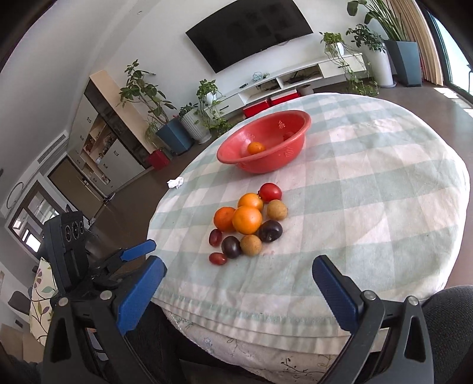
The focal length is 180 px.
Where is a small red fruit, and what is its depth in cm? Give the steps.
Position in the image: (218, 258)
Endpoints: (208, 258), (227, 258)
Span in pixels = 227 - 208 = 19 px
True span ≈ 2.6 cm
Depth = focal length · true span / span in pixels = 180 · 2.6 / 19 = 24.6 cm
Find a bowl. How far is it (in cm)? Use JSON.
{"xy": [266, 165], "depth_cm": 29.3}
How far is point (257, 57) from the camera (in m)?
1.652
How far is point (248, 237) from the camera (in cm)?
22.0
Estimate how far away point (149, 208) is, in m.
2.008
